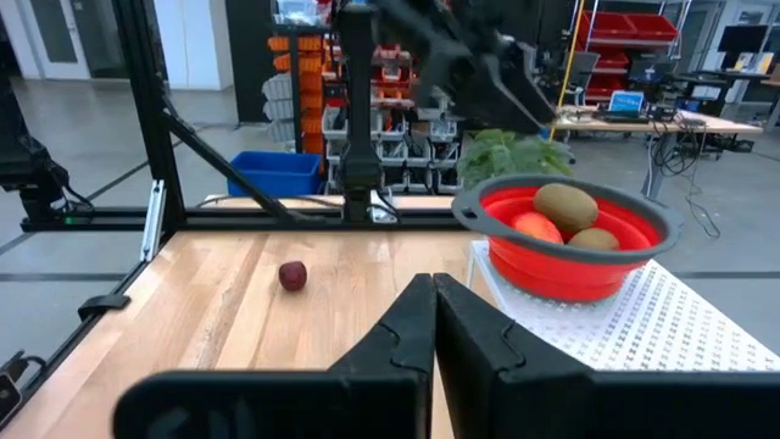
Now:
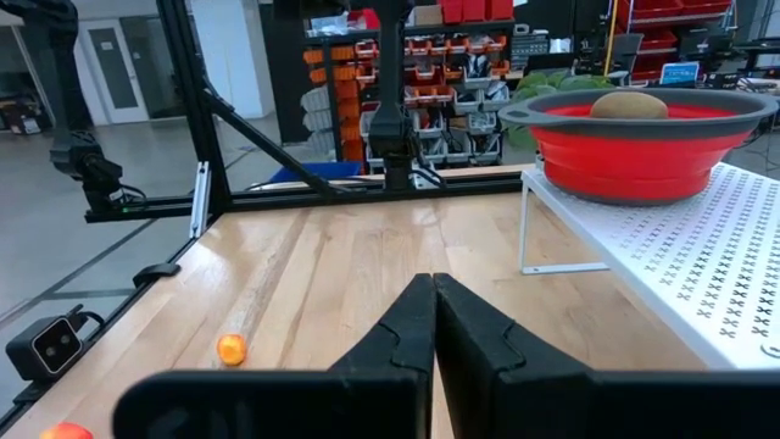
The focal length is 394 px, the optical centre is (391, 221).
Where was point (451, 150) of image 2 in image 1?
[411, 154]
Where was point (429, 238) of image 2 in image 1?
[383, 278]
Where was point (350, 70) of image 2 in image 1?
[316, 62]
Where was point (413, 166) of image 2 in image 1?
[372, 198]
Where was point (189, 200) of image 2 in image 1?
[140, 215]
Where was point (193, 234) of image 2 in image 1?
[144, 257]
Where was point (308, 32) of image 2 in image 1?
[275, 16]
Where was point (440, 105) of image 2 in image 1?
[404, 109]
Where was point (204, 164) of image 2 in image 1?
[158, 182]
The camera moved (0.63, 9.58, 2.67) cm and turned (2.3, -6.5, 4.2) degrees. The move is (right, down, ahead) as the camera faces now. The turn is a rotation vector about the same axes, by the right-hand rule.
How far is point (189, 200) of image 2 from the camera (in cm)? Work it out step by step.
Match in image 1: (140, 215)
Lens distortion: small
Without the rotation = (140, 215) rotated by (-2.3, 6.5, -4.2) degrees = (199, 246)
Parallax in y = 246 - 200 = 46 px
Pixels from centre = 246 - 221 = 25 px
Depth = (focal length × move down - pixels from centre × move ahead) / parallax = (394 × 9.58 - 25 × 2.67) / 46 = (3774.52 - 66.75) / 46 = 3707.77 / 46 = 80.6 cm
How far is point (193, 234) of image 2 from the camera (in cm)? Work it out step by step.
Match in image 1: (144, 257)
Lens distortion: small
Without the rotation = (144, 257) rotated by (-2.3, 6.5, -4.2) degrees = (205, 286)
Parallax in y = 286 - 234 = 52 px
Pixels from centre = 286 - 221 = 65 px
Depth = (focal length × move down - pixels from centre × move ahead) / parallax = (394 × 9.58 - 65 × 2.67) / 52 = (3774.52 - 173.55) / 52 = 3600.97 / 52 = 69.2 cm
